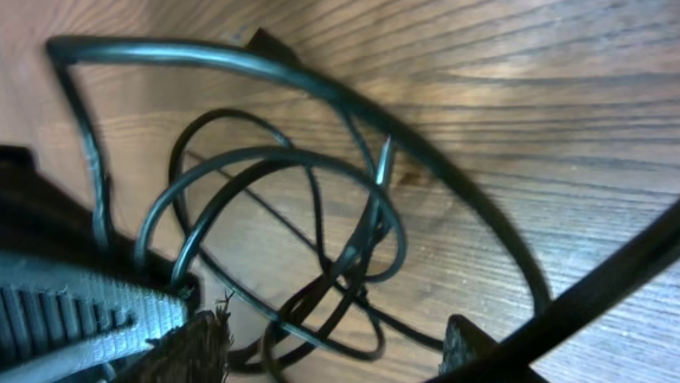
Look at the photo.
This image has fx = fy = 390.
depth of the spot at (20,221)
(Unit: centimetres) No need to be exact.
11
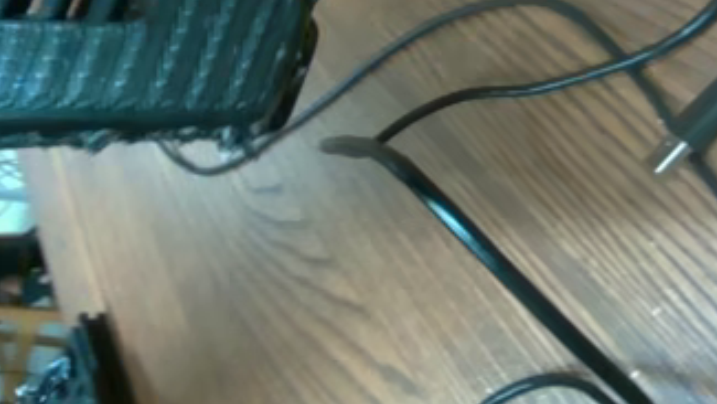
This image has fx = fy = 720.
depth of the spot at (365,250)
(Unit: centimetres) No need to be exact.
34
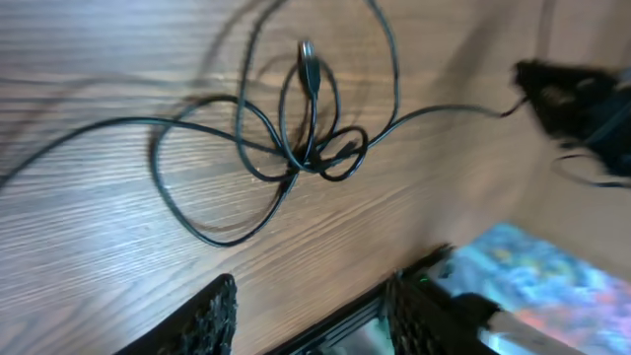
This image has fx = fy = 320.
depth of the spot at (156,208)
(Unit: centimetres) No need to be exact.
24
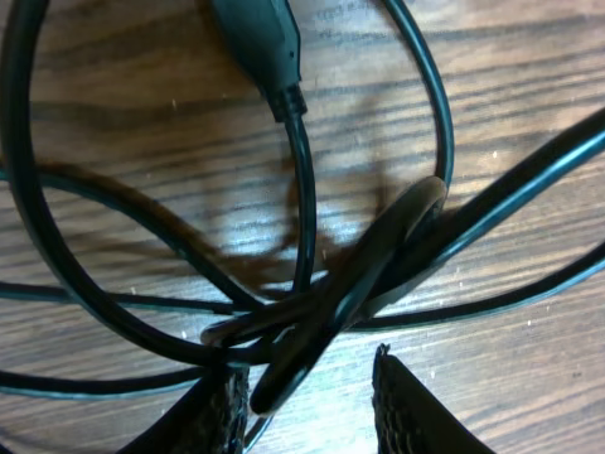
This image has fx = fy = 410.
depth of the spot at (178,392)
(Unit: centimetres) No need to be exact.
15
